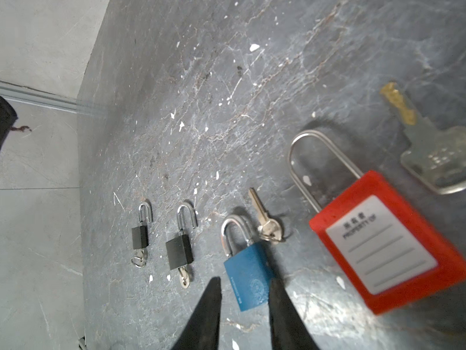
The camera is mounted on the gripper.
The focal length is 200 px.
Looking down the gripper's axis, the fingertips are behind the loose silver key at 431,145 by 0.02 meters.
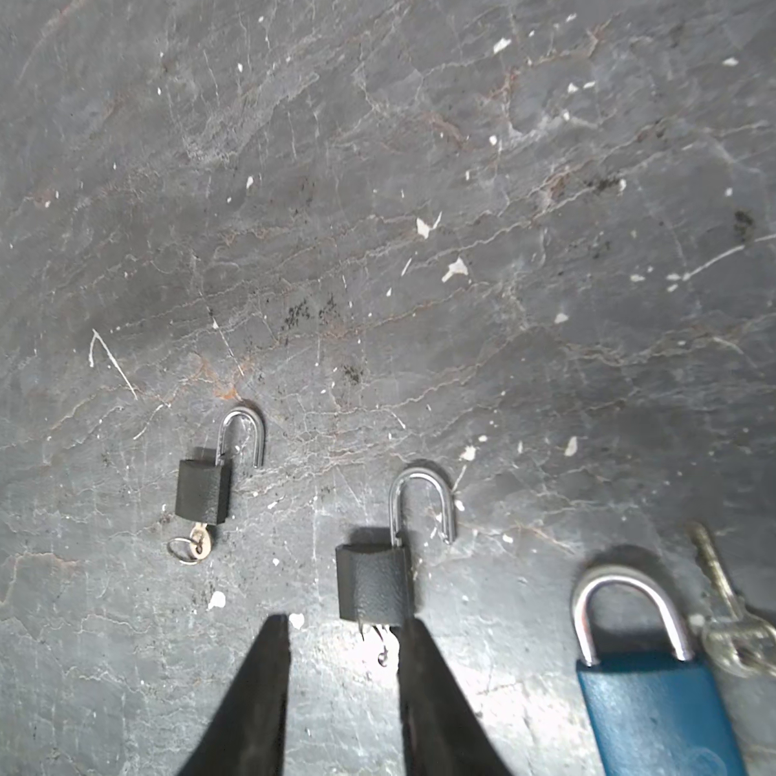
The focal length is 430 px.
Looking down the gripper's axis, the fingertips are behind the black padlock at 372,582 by 0.06 meters.
